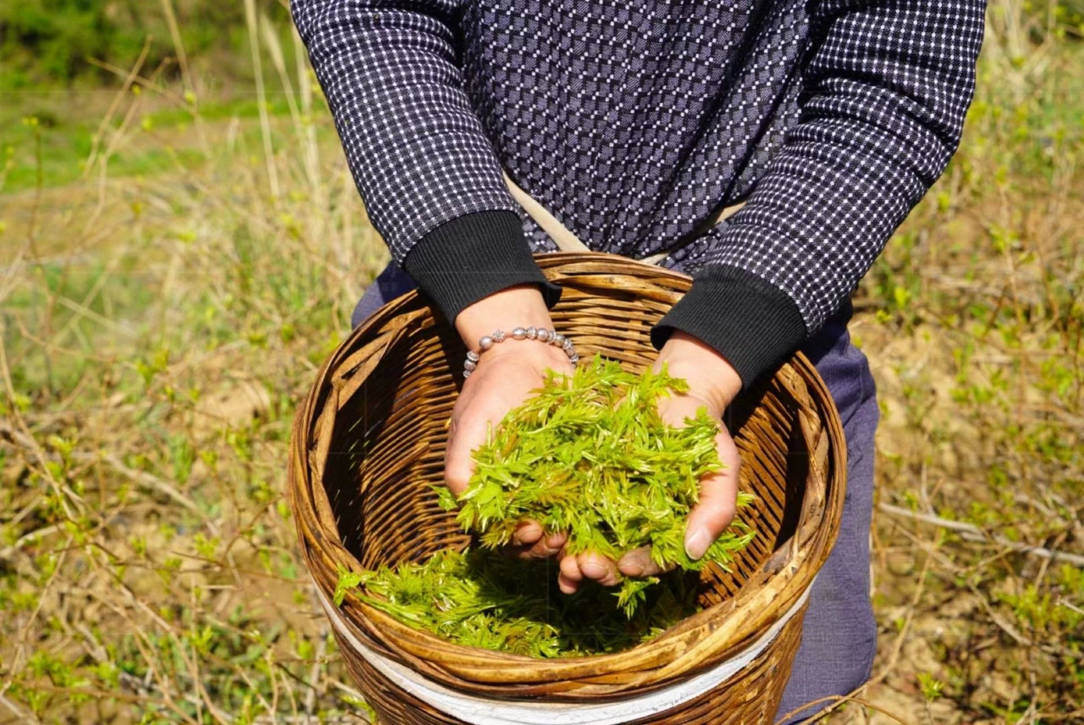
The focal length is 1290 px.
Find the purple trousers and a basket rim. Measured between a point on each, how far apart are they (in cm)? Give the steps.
Purple trousers: at (846, 562), depth ≈ 92.1 cm
Basket rim: at (592, 668), depth ≈ 70.0 cm
Gap in the image plane ≈ 19.2 cm
Depth gap = 92.1 - 70.0 = 22.1 cm
Straight-line distance = √(gap in the image plane² + depth gap²) = √(19.2² + 22.1²) = 29.3 cm
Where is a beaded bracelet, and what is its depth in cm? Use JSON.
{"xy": [521, 336], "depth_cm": 87.8}
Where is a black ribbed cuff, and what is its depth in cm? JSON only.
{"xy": [475, 261], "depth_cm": 87.8}
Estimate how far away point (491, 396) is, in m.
0.849
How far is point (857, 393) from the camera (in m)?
0.975
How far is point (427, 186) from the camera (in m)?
0.884
